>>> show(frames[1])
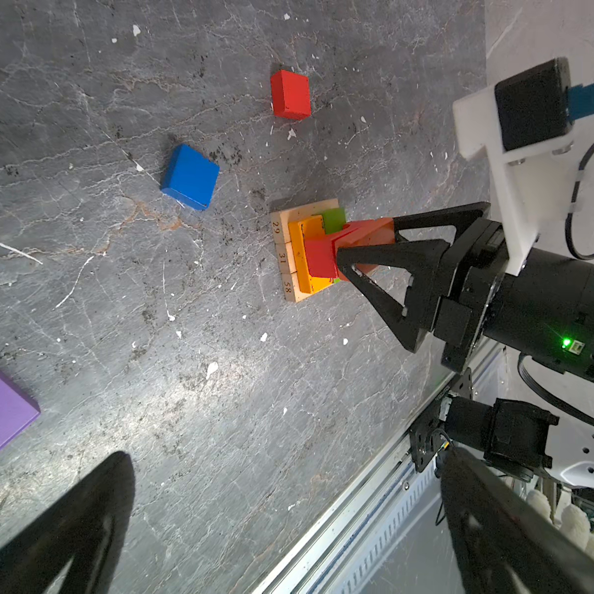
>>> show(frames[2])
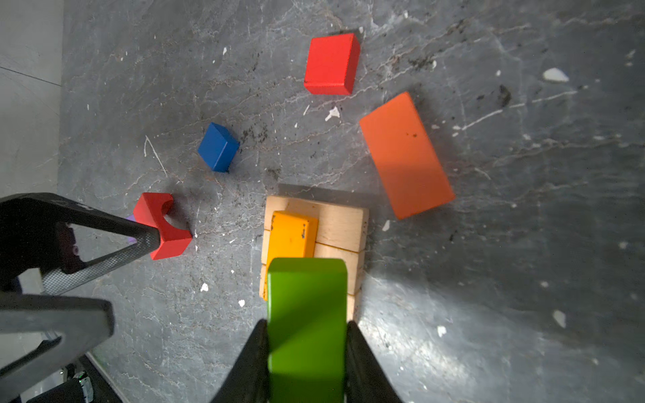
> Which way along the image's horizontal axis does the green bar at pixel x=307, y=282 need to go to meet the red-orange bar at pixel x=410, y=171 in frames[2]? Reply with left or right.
right
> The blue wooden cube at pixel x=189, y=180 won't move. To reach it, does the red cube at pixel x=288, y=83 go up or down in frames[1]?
down
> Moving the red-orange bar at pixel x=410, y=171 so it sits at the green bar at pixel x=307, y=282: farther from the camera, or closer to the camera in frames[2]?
closer
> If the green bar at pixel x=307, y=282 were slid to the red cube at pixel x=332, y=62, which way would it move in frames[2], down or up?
up
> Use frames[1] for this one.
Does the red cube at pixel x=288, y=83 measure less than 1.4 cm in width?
nope
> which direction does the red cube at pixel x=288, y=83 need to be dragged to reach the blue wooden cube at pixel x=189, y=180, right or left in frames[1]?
left
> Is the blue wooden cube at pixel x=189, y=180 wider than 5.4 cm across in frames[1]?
nope
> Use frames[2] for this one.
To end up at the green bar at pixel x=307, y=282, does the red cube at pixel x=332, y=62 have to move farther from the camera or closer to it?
closer
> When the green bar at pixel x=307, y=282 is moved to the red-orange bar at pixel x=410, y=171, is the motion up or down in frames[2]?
up
